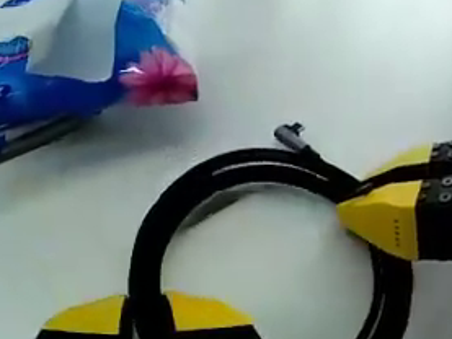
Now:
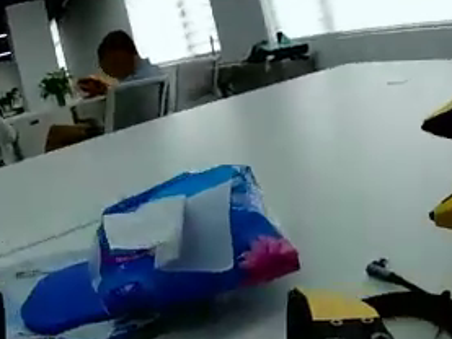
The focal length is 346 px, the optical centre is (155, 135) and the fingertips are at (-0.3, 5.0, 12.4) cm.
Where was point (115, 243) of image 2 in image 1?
out of view
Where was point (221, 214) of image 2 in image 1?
[108, 13]
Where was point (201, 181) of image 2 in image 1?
out of view
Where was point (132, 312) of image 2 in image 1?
[8, 122]
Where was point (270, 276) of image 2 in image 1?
[160, 100]
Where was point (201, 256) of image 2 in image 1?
[76, 60]
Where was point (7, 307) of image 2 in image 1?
out of view
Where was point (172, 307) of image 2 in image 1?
[45, 118]
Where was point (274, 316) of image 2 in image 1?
[163, 149]
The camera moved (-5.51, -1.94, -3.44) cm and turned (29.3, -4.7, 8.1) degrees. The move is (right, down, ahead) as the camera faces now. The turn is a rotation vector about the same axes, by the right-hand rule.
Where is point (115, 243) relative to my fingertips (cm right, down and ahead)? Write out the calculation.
In image 1: out of view, so can't triangulate
Depth: about 20.0 cm
Right of the camera: about -2.4 cm
Down from the camera: about 6.5 cm
From the fingertips = (right, down, depth) - fingertips = (-2.4, 6.5, 20.0) - (-0.3, 5.0, 12.4) = (-2.1, 1.5, 7.6) cm
If I closed now, would that point be between the fingertips? no
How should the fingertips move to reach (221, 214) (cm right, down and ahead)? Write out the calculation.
In image 1: (108, 13)
Lens distortion: small
Corrected for the turn = (108, 13) rotated by (-29.3, 4.7, -8.1) degrees = (135, 200)
Parallax in x = 135 - 221 = -86 px
Pixels from centre = 135 - 155 = -20 px
Depth = (focal length * move right - pixels from centre * move ahead) / parallax = (346 * (-5.51) - (-20) * (-3.44)) / (-86) = (-1906.46 - 68.8) / (-86) = -1975.26 / (-86) = 23.0 cm
Right of the camera: about 4.5 cm
Down from the camera: about 5.4 cm
From the fingertips = (right, down, depth) - fingertips = (4.5, 5.4, 23.0) - (-0.3, 5.0, 12.4) = (4.8, 0.4, 10.6) cm
If I closed now, would that point be between the fingertips? no
